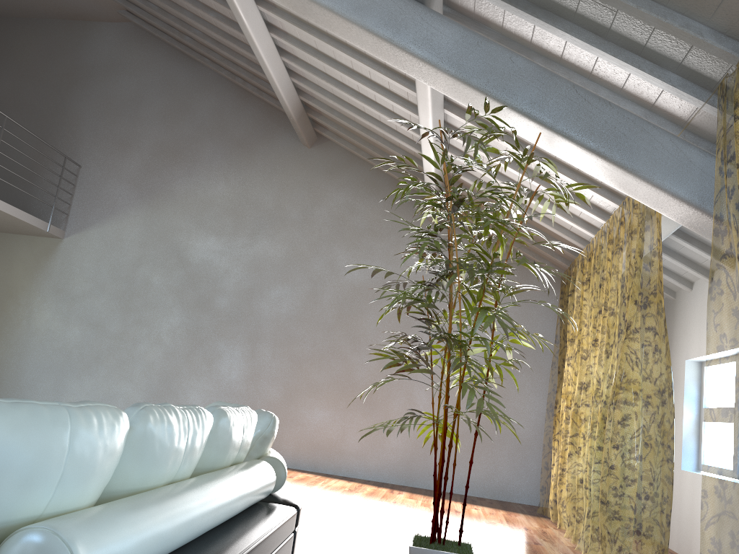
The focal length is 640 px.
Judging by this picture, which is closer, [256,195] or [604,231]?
[256,195]

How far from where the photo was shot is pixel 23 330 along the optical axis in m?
8.45

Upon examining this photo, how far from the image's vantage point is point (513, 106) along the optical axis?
354cm

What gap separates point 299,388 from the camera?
7867 millimetres

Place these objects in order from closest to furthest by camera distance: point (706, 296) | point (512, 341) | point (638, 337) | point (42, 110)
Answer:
point (512, 341) < point (706, 296) < point (42, 110) < point (638, 337)

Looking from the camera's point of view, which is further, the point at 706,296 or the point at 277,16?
the point at 277,16

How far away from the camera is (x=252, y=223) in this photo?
8396 mm

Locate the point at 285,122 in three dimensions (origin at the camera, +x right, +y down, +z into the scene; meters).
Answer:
(-1.14, -2.09, 8.66)

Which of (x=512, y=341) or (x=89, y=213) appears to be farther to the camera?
(x=89, y=213)

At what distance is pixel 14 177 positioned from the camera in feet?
29.4

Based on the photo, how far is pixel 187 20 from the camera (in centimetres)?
771

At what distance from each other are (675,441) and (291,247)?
16.0 ft

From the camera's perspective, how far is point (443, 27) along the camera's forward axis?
3679 millimetres

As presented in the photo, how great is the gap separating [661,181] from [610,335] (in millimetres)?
16580

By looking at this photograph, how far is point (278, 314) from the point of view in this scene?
8093 mm

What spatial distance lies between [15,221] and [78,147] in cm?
152

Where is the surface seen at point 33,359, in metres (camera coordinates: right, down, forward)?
(-4.38, 1.08, 8.35)

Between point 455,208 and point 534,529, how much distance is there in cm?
373

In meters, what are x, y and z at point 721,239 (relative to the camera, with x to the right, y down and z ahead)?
(4.76, -0.51, 8.66)

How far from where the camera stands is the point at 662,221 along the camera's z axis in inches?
172

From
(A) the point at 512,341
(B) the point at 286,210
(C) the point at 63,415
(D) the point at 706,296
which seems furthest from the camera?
(B) the point at 286,210

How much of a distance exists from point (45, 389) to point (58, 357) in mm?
427

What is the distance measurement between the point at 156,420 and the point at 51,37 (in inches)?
390
